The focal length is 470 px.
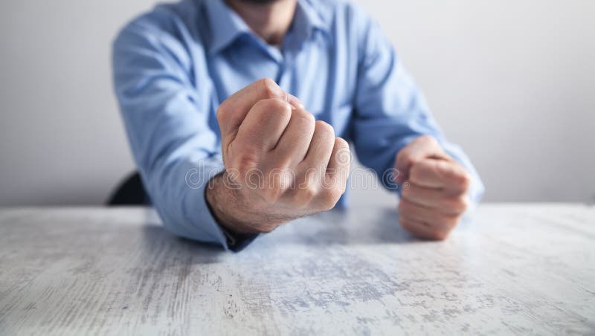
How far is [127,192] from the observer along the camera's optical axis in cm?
115

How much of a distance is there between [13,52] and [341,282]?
1463 millimetres

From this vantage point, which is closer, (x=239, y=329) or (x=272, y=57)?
(x=239, y=329)

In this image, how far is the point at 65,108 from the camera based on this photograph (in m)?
1.54

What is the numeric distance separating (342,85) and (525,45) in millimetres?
1032

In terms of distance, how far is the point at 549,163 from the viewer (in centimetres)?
181

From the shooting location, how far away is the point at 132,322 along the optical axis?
366mm

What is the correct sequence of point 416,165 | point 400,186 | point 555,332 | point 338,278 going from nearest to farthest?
point 555,332 → point 338,278 → point 416,165 → point 400,186

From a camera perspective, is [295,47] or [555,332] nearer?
[555,332]

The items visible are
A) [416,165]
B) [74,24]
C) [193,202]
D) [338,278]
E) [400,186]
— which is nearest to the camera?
[338,278]

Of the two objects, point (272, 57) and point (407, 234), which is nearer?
point (407, 234)

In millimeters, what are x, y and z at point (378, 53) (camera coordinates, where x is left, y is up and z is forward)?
(-192, 271, 1117)

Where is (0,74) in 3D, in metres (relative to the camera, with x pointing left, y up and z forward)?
(0.94, 0.29, 1.49)

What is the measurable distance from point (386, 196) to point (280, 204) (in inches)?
56.1

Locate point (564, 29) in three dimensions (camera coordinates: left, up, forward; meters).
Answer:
(-0.99, 0.51, 1.75)

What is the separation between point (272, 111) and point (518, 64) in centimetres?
162

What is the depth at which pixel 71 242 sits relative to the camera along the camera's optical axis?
0.65m

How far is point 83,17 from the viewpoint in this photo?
1.50m

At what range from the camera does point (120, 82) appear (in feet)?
2.86

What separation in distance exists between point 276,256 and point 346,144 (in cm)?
20

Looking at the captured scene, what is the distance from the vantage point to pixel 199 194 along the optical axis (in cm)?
56

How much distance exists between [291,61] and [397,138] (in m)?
0.28

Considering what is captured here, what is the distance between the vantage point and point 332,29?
43.0 inches
